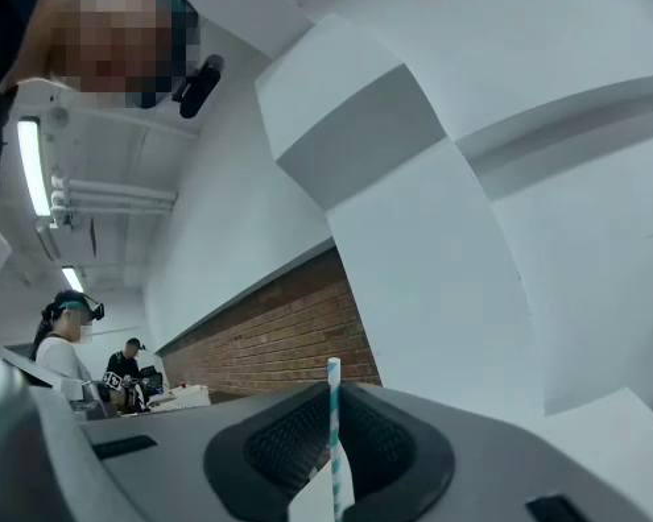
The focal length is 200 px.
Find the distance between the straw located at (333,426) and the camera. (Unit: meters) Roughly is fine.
Approximately 0.09 meters.
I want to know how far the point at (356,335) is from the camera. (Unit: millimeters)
Approximately 752 millimeters.
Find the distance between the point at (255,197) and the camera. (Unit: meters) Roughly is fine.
Approximately 0.94 meters.
